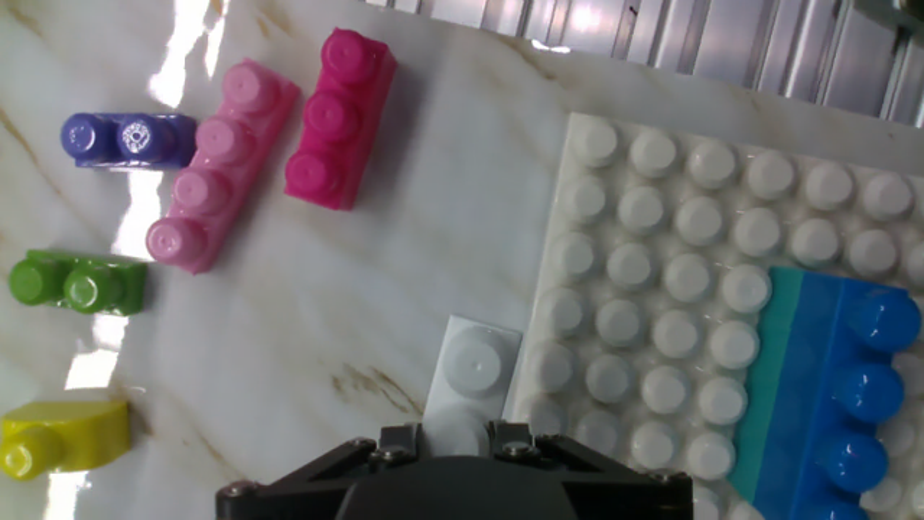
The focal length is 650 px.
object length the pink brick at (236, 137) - 12 cm.
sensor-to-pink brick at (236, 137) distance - 36 cm.
